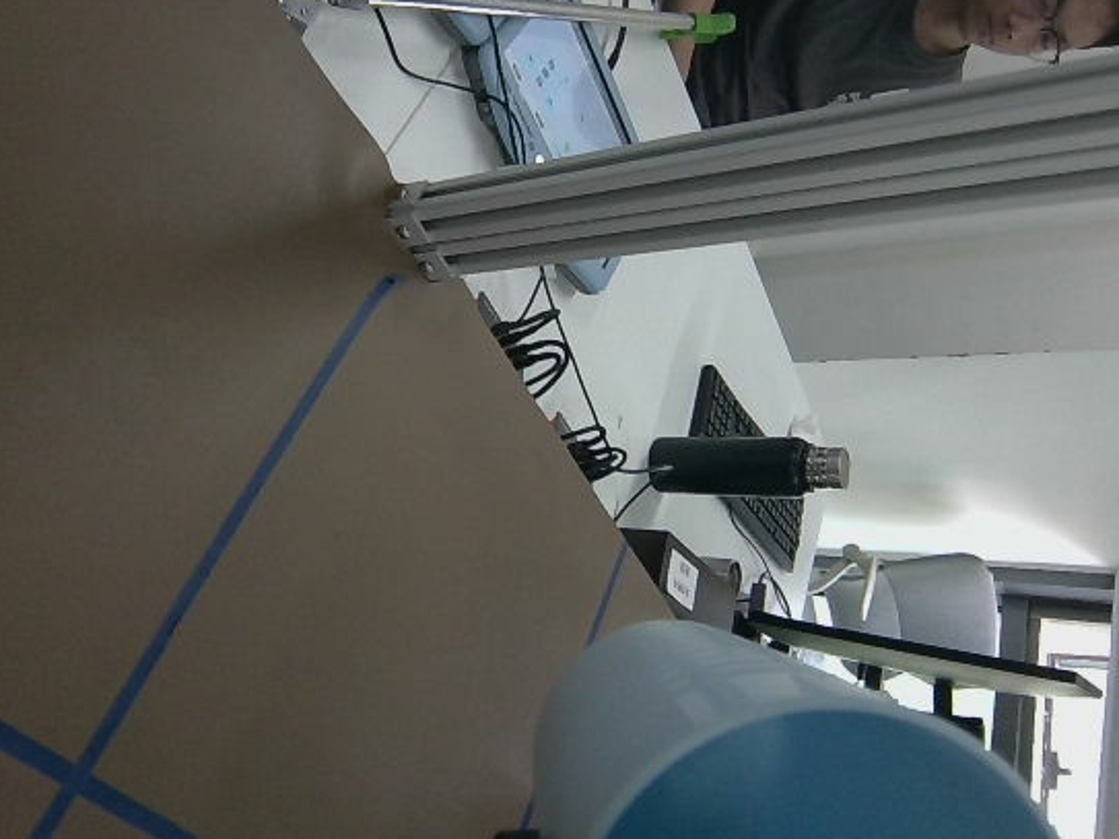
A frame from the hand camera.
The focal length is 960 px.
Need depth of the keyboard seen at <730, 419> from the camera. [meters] 1.466 meters
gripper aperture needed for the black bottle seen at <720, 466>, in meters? 0.068 meters
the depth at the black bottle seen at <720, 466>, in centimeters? 114.9 centimeters
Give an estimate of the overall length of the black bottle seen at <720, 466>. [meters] 0.237 meters
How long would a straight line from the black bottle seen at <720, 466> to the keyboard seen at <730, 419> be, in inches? 13.1 inches
